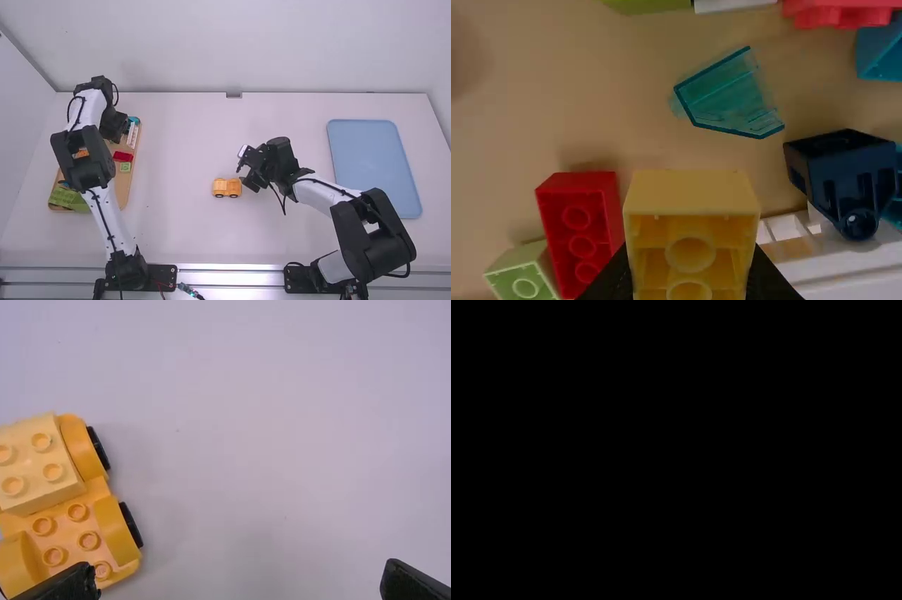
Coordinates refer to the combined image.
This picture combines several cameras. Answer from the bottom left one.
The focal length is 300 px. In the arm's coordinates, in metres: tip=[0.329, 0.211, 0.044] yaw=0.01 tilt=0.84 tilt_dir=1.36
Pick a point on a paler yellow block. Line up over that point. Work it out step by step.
Paler yellow block: pixel (37, 463)
Where the gripper would land: (206, 578)
Error right in the image ≈ -0.085 m
Error up in the image ≈ 0.050 m
Image right, in the arm's axes = (cos(yaw), sin(yaw)) = (cos(0.01), sin(0.01)) = (1.000, 0.010)
Image up, in the arm's axes = (-sin(yaw), cos(yaw)) = (-0.010, 1.000)
Move = error right × image right + error up × image up = -0.085 × (1.000, 0.010) + 0.050 × (-0.010, 1.000) = (-0.086, 0.049) m
New position = tip + move = (0.329, 0.211) + (-0.086, 0.049) = (0.243, 0.260) m
Length of the move = √((-0.086)² + 0.049²) = 0.099 m
Lined up before the move (within 0.02 m)? 0.099 ≥ 0.02, so no
